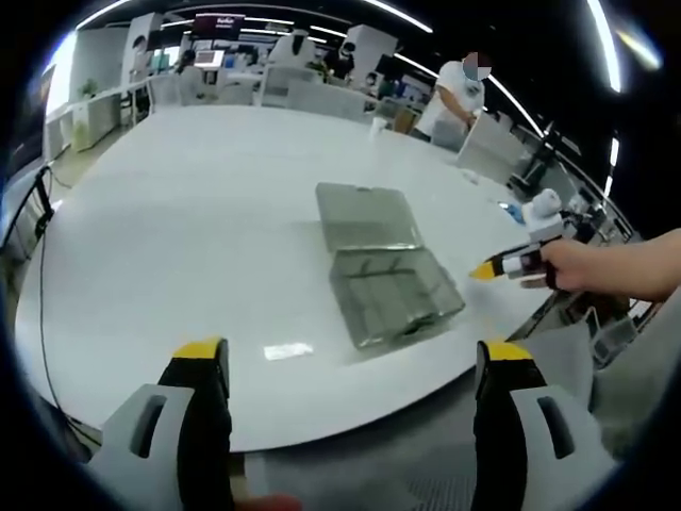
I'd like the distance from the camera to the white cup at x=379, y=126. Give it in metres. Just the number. 0.972
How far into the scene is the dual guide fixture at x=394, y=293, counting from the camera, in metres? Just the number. 0.323
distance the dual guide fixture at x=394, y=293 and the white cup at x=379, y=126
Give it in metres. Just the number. 0.922
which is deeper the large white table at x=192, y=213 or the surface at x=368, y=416 large white table at x=192, y=213
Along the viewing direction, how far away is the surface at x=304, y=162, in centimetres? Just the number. 54.5
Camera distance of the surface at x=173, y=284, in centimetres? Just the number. 21.7
